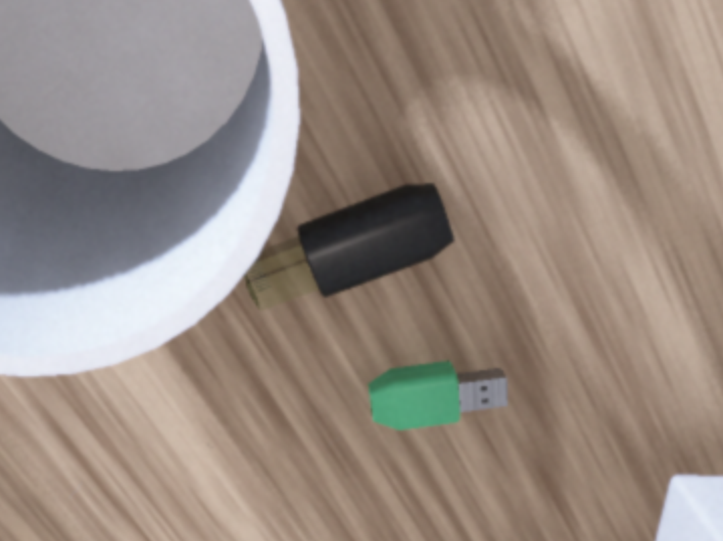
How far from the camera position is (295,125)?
11.3 centimetres

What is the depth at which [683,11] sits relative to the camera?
21.0 centimetres

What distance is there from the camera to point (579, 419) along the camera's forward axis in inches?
9.69

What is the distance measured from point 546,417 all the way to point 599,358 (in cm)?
2.0

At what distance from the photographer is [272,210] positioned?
0.117 meters

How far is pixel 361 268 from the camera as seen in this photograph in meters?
0.209

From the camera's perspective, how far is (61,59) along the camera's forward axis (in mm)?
195

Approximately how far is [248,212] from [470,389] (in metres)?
0.122

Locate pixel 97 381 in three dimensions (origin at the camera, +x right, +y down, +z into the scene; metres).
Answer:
(-0.066, 0.028, 0.227)

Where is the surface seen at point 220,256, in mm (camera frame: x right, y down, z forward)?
(-19, -2, 123)

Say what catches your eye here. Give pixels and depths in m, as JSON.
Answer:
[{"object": "mug", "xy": [5, 87], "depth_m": 0.195}, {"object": "plug", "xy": [353, 246], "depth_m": 0.207}]

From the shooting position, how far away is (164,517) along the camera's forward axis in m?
0.245

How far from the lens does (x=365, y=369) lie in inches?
9.22
